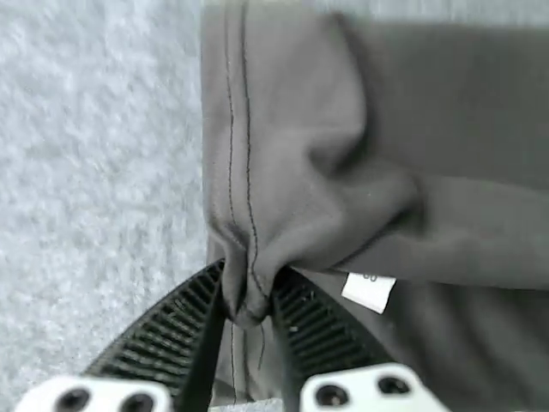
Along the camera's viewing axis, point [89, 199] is 178 mm out.
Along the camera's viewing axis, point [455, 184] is 163 mm out.
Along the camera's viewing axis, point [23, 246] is 181 mm out.
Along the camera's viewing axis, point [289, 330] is 94 mm out.
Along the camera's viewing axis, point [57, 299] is 184 mm out.
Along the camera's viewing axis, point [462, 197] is 162 mm out.
